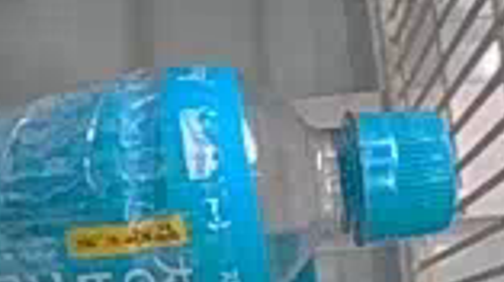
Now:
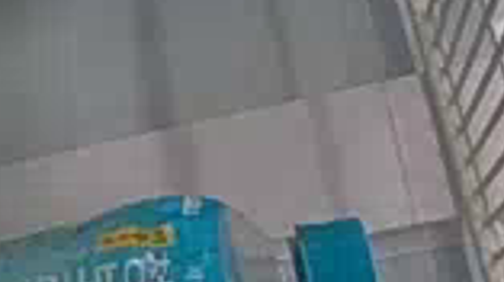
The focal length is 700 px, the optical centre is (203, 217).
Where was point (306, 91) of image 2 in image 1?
[278, 92]
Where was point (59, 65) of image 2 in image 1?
[52, 38]
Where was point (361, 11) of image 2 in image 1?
[336, 24]
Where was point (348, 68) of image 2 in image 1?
[318, 76]
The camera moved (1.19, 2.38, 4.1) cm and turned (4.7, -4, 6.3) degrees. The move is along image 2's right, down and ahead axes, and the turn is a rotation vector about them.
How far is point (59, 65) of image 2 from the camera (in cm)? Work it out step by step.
Same point in image 1: (52, 38)
Lens distortion: small
Corrected for the turn = (52, 38) rotated by (-4.7, 4, -6.3) degrees = (89, 114)
Shift in y = 114 − 65 = 49 px
Pixels from centre = 114 − 217 = -103 px
Depth = (focal length × move down − pixels from centre × move ahead) / shift = (700 × 2.38 − (-103) × 4.1) / 49 = (1666 − (-422.3)) / 49 = 2088.3 / 49 = 42.6 cm
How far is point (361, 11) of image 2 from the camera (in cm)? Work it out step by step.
Same point in image 1: (336, 24)
Lens distortion: small
Corrected for the turn = (336, 24) rotated by (-4.7, 4, -6.3) degrees = (365, 66)
Shift in y = 66 − 11 = 55 px
Pixels from centre = 66 − 217 = -151 px
Depth = (focal length × move down − pixels from centre × move ahead) / shift = (700 × 2.38 − (-151) × 4.1) / 55 = (1666 − (-619.1)) / 55 = 2285.1 / 55 = 41.5 cm
